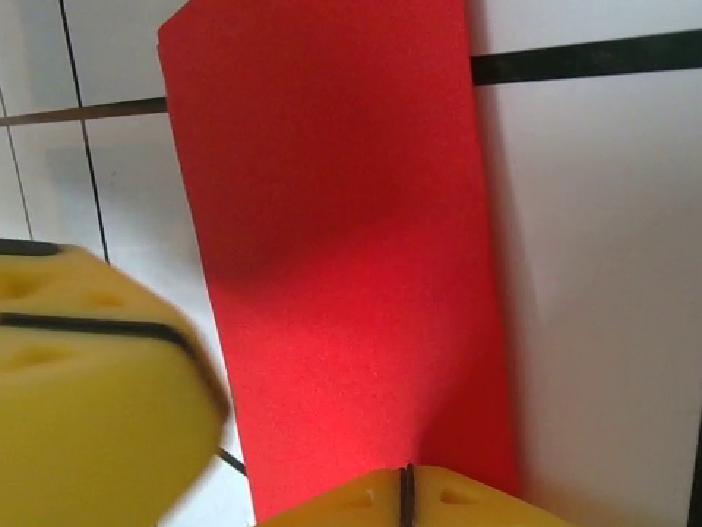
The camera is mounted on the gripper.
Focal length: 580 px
- Say the depth of the surface at (217, 76). (Unit: cm)
- 12.7 cm
- What's the range from the camera to the surface at (582, 72), in cm?
- 6.9 cm
- Ranking the surface at (38, 491) and the surface at (495, 409) by distance from the camera, which comes out farther?
- the surface at (495, 409)
- Give an estimate of the distance between the surface at (135, 100) and the surface at (495, 409). (Unit: cm)
- 13.4 cm
- Camera-to-surface at (135, 100) range, in cm?
- 16.8 cm
- Q: distance between the surface at (402, 331) and the surface at (217, 76), in cm?
- 7.0 cm
- Ranking the surface at (185, 289) and the surface at (402, 331) by distance from the camera, which comes out farther?
- the surface at (185, 289)
